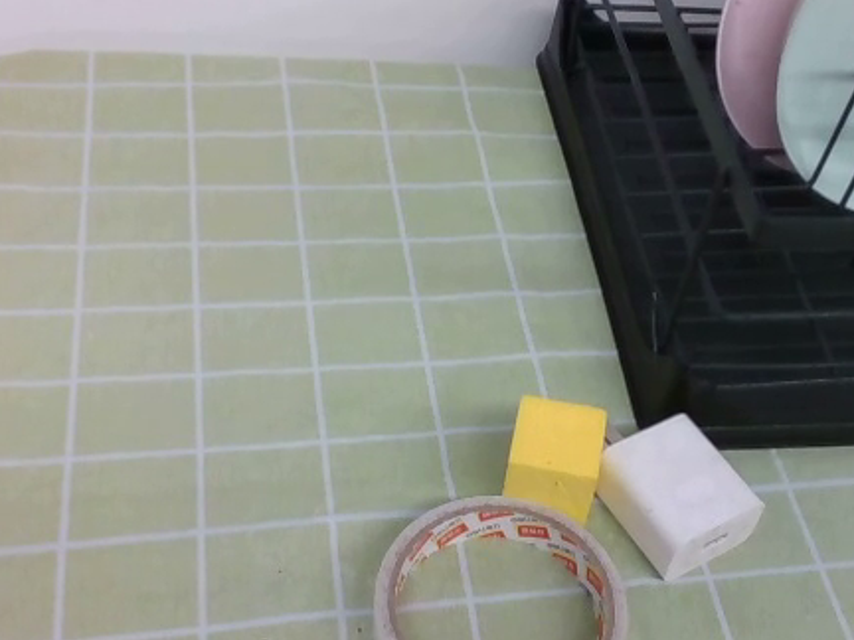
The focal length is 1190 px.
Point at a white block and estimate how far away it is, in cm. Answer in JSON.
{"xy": [673, 490], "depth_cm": 47.3}
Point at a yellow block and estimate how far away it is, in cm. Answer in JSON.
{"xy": [558, 439], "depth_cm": 47.3}
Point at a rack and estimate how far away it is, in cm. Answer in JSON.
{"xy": [781, 317], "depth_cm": 47.4}
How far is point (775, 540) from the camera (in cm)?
50.2
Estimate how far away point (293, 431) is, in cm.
50.2
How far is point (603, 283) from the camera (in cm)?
58.8
